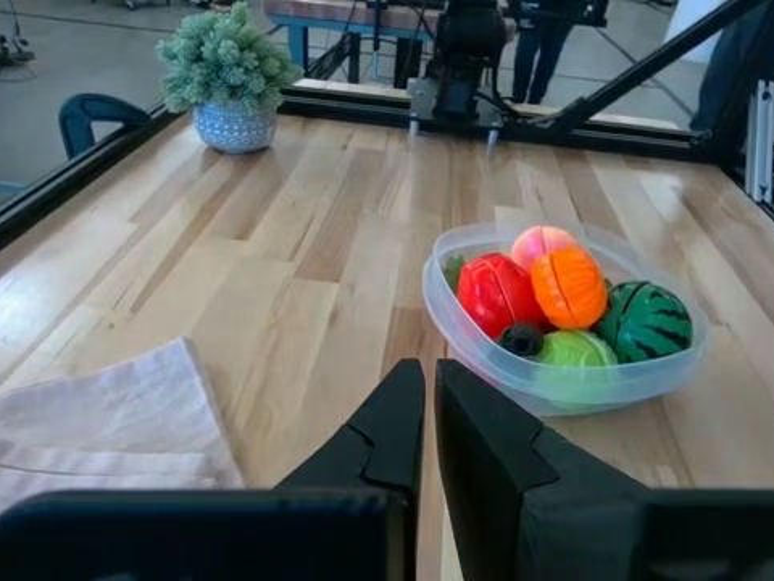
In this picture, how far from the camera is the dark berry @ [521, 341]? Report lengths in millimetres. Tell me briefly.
The range from the camera to the dark berry @ [521, 341] is 316 mm.
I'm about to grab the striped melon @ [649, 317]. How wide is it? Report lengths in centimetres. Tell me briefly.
To grasp the striped melon @ [649, 317], the gripper must open about 5.5 cm.
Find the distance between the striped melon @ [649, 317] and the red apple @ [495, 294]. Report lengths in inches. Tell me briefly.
The Euclidean distance from the striped melon @ [649, 317] to the red apple @ [495, 294] measures 3.6 in.
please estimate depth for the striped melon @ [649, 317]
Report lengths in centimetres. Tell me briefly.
The depth of the striped melon @ [649, 317] is 31.2 cm.
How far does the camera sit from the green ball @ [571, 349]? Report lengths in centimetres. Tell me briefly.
The z-distance from the camera to the green ball @ [571, 349] is 30.5 cm.
